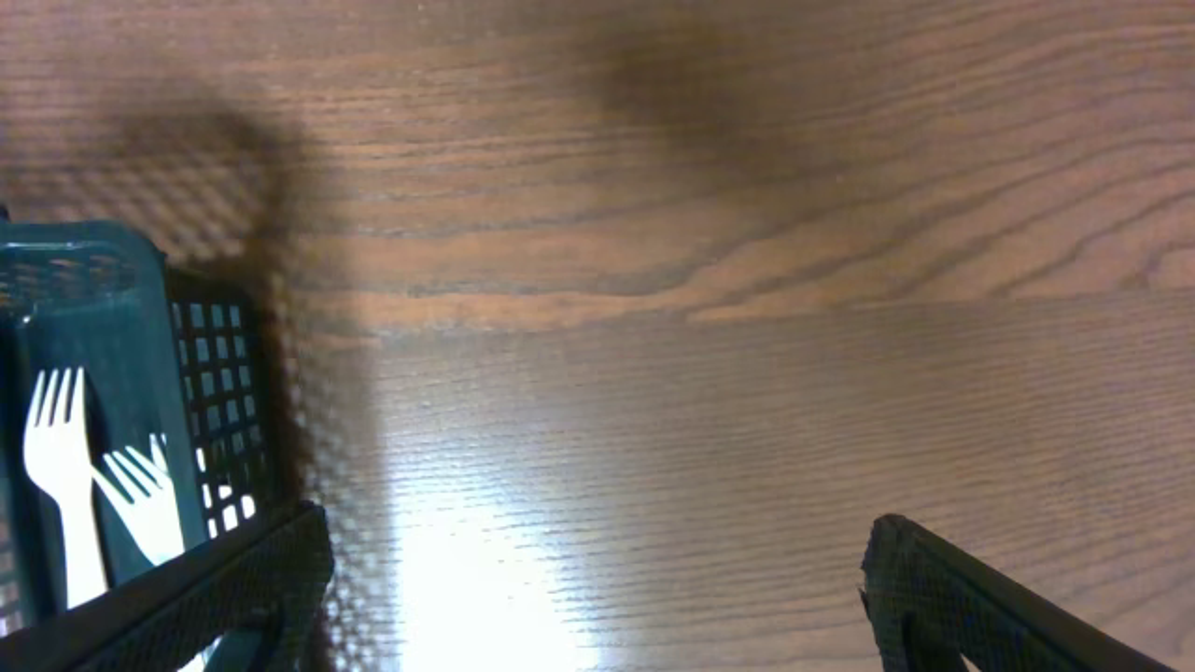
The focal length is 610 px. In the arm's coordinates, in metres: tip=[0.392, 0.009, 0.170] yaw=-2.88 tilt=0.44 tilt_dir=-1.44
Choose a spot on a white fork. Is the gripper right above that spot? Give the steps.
White fork: at (56, 454)
Where the gripper would land: (569, 414)
Error right in the picture ≈ -0.215 m
Error up in the picture ≈ -0.015 m
Picture right, in the arm's axes = (cos(yaw), sin(yaw)) = (cos(-2.88), sin(-2.88)) = (-0.966, -0.259)
Picture up, in the arm's axes = (-sin(yaw), cos(yaw)) = (0.259, -0.966)
Move = error right × picture right + error up × picture up = -0.215 × (-0.966, -0.259) + (-0.015) × (0.259, -0.966) = (0.204, 0.070) m
Target = tip + move = (0.392, 0.009) + (0.204, 0.070) = (0.596, 0.079) m
Length of the move = √(0.204² + 0.070²) = 0.216 m
Lined up (within 0.02 m)? 0.216 ≥ 0.02, so no
